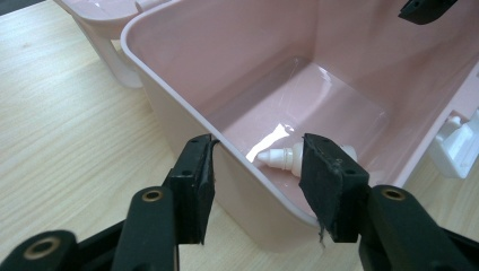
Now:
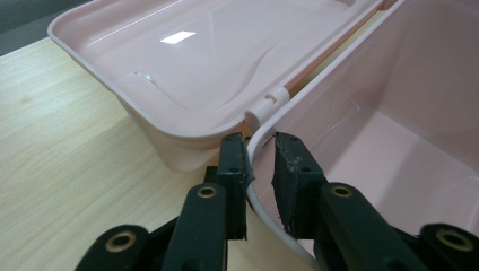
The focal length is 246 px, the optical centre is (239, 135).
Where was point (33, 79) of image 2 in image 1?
[33, 31]
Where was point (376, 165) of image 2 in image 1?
[310, 102]
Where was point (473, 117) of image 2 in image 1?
[388, 60]
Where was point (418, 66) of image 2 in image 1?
[345, 17]
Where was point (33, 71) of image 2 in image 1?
[34, 25]
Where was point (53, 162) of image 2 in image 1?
[44, 89]
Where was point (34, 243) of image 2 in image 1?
[24, 142]
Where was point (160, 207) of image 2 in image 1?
[125, 123]
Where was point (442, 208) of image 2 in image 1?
[358, 135]
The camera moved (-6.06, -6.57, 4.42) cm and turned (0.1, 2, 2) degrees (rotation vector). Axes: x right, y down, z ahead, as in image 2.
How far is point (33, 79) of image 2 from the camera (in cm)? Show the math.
Same point in image 1: (33, 31)
Lens distortion: small
Without the rotation = (33, 31) rotated by (-0.1, -2, -2) degrees = (14, 36)
Disparity in y = 36 - 79 = -43 px
Pixels from centre = 36 - 135 = -99 px
Depth = (focal length * move down - pixels from centre * move ahead) / disparity = (246 * (-6.57) - (-99) * 4.42) / (-43) = (-1616.22 - (-437.58)) / (-43) = -1178.64 / (-43) = 27.4 cm
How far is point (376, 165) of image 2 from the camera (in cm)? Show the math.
Same point in image 1: (310, 102)
Lens distortion: small
Without the rotation = (310, 102) rotated by (-0.1, -2, -2) degrees = (300, 100)
Disparity in x = 300 - 376 = -76 px
Pixels from centre = 300 - 239 = 61 px
Depth = (focal length * move right - pixels from centre * move ahead) / disparity = (246 * (-6.06) - 61 * 4.42) / (-76) = (-1490.76 - 269.62) / (-76) = -1760.38 / (-76) = 23.2 cm
